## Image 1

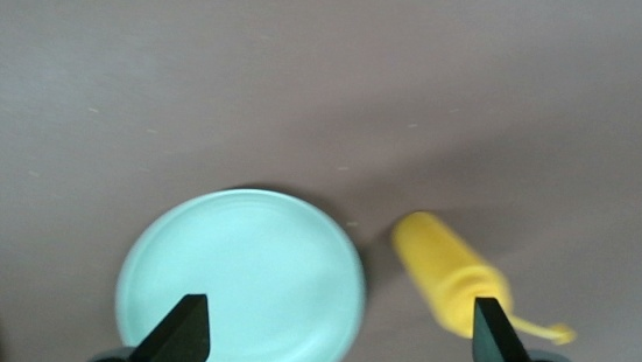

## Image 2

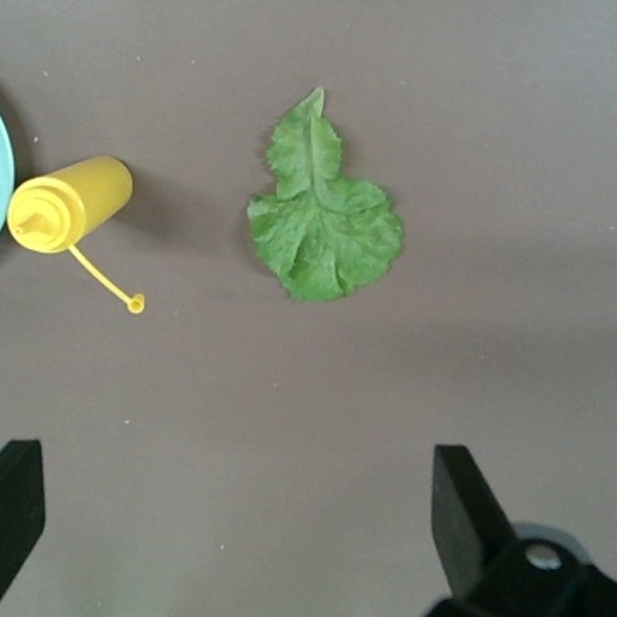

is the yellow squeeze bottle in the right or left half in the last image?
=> left
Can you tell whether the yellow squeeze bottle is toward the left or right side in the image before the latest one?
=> right
